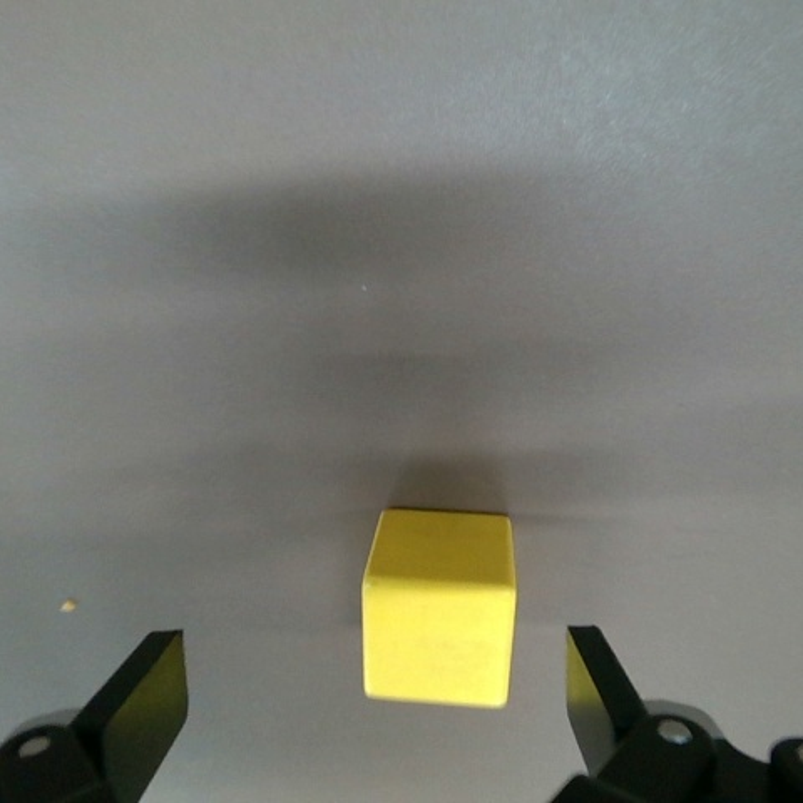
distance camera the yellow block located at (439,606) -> 20.9 cm
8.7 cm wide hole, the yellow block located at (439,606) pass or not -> yes
